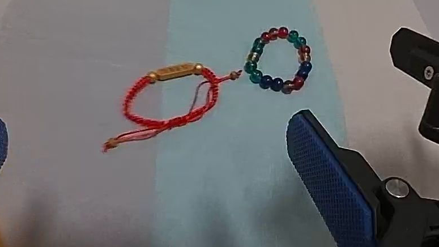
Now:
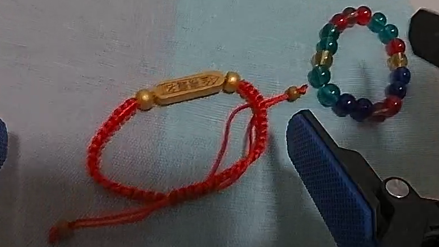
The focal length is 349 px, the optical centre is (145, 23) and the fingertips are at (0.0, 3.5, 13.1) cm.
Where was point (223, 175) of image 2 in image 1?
[194, 113]
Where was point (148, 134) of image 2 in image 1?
[154, 95]
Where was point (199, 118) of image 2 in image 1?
[181, 87]
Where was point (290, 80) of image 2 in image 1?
[232, 68]
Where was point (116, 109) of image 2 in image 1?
[137, 82]
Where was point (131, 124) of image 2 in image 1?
[145, 90]
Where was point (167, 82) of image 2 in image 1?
[163, 68]
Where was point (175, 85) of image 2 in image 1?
[168, 69]
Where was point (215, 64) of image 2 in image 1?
[189, 60]
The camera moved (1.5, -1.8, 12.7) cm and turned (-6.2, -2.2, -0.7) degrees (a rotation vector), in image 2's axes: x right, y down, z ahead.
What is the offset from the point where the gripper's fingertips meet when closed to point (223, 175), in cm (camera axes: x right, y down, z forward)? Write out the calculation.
Same point in image 1: (194, 113)
Lens distortion: too large to triangulate
Depth by eye ≈ 11.9 cm
Right of the camera ≈ 2.9 cm
Down from the camera ≈ 5.7 cm
Offset = (right, down, depth) - fingertips = (2.9, 5.7, 11.9) - (0.0, 3.5, 13.1) = (2.9, 2.2, -1.2) cm
Between the fingers? maybe
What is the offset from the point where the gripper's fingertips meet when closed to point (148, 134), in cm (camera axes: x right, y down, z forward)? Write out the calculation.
Same point in image 1: (154, 95)
Lens distortion: small
With the camera's turn undone = (154, 95) rotated by (6.2, 2.2, 0.7) degrees = (167, 57)
Shift in y = 57 - 134 = -77 px
Pixels from centre = 57 - 23 = 34 px
Depth = (focal length · move down - pixels from centre · move ahead) / shift = (349 · (-1.8) - 34 · 12.7) / (-77) = (-628.2 - 431.8) / (-77) = -1060 / (-77) = 13.8 cm
Right of the camera = (x - centre x) · depth / focal length = (148 - 145) · 13.8 / 349 = 0.1 cm
Down from the camera = (y - centre y) · depth / focal length = (134 - 23) · 13.8 / 349 = 4.4 cm
Offset = (right, down, depth) - fingertips = (0.1, 4.4, 13.8) - (0.0, 3.5, 13.1) = (0.1, 0.9, 0.7) cm
Between the fingers? maybe
